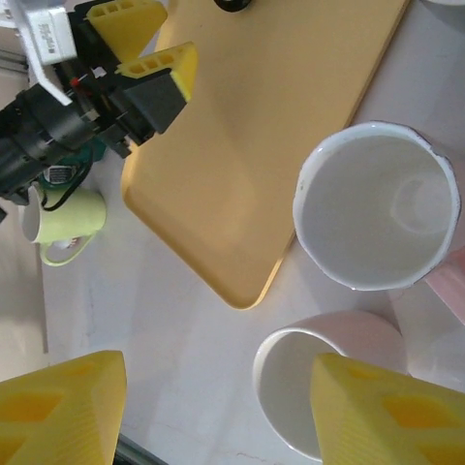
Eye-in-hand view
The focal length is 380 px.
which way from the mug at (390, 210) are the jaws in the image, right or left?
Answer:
left
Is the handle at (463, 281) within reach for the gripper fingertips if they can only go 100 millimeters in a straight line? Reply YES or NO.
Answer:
NO
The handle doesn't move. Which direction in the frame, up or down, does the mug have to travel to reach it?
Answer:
down
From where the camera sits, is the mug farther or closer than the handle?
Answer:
farther
